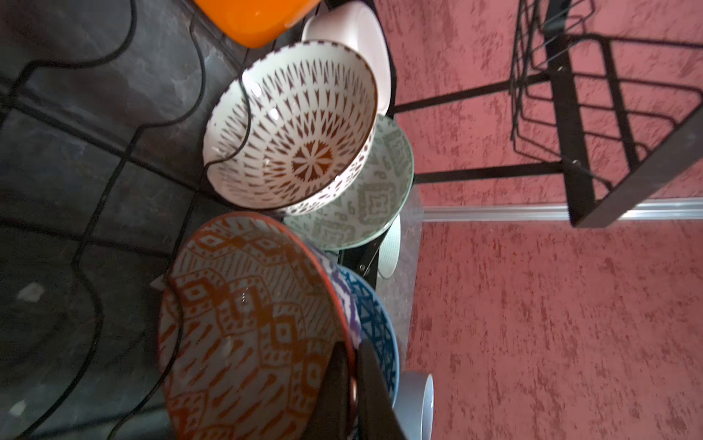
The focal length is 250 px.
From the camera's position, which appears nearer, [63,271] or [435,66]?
[63,271]

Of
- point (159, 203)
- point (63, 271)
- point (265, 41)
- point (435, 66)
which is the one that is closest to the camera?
point (63, 271)

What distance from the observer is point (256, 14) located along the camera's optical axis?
0.482ft

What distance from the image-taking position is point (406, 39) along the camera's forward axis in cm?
46.4

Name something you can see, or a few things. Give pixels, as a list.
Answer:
- glossy orange-patterned bowl (244, 323)

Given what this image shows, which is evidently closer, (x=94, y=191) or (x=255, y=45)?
(x=94, y=191)

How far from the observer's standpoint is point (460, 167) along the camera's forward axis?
672 millimetres

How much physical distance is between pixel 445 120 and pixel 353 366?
59.8 centimetres

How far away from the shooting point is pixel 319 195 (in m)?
0.124

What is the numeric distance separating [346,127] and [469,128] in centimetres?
50.3

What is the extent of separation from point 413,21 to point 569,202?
0.395m

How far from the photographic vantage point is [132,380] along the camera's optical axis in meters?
0.134

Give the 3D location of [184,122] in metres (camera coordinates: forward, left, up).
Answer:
(0.160, 0.106, 0.055)

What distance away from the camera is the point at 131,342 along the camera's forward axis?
135 mm

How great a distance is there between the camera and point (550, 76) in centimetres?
24.0

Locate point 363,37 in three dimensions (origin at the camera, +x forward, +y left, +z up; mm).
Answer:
(223, -14, 148)

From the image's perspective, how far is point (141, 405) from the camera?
0.394 ft

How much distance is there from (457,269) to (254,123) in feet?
2.328
